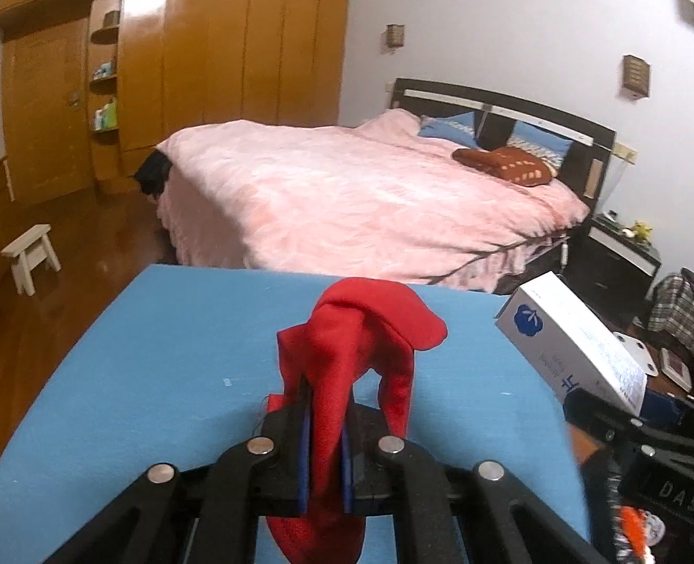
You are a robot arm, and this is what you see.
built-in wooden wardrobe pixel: column 218, row 55
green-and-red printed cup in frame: no
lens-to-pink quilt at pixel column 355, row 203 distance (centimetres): 67
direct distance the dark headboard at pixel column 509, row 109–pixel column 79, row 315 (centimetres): 277
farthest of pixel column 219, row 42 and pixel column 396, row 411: pixel column 219, row 42
